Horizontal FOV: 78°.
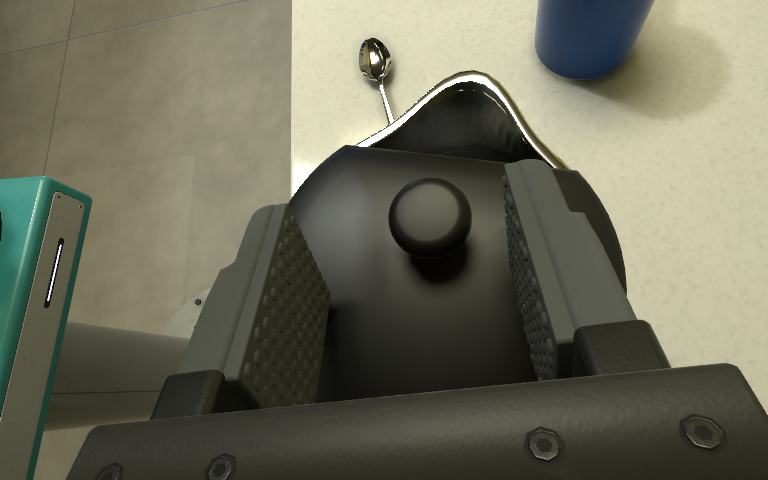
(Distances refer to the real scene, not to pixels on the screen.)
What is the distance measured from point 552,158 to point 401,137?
2.26 inches

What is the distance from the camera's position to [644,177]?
13.59 inches

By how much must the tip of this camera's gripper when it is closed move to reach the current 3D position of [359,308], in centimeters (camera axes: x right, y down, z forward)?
(-1.4, 2.2, 1.7)

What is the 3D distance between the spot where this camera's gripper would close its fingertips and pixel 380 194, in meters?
0.03

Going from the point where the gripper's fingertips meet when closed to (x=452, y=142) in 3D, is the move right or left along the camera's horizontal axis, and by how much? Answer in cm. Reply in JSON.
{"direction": "right", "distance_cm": 2.3}

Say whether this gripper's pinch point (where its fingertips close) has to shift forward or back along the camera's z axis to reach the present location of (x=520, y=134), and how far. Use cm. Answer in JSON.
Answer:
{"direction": "forward", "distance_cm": 3.8}

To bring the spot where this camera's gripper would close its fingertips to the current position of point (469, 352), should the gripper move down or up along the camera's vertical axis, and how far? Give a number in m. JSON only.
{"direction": "down", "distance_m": 0.034}

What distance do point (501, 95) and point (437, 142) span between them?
3.5cm

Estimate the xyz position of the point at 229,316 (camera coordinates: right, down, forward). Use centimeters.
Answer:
(-3.1, 1.5, 9.6)

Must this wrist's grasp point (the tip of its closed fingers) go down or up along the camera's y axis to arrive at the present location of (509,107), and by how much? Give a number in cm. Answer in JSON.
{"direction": "up", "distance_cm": 4.7}

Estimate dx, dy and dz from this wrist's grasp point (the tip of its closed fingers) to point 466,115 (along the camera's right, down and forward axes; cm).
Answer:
(2.7, -4.9, 5.6)

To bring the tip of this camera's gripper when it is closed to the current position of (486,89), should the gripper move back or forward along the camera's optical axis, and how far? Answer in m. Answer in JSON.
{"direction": "forward", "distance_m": 0.044}

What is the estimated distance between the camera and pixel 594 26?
0.32m

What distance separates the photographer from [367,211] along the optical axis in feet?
0.52

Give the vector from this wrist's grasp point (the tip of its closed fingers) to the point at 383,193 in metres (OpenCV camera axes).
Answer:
(-0.006, -0.015, 0.027)

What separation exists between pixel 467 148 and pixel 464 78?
0.03 meters

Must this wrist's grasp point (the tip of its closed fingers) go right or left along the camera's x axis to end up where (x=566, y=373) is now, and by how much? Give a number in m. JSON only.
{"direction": "right", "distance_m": 0.026}

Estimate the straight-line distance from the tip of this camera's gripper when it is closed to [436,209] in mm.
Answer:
12

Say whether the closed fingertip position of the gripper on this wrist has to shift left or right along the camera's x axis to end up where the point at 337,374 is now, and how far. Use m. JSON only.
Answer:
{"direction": "left", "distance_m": 0.020}

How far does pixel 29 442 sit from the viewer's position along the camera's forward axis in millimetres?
548
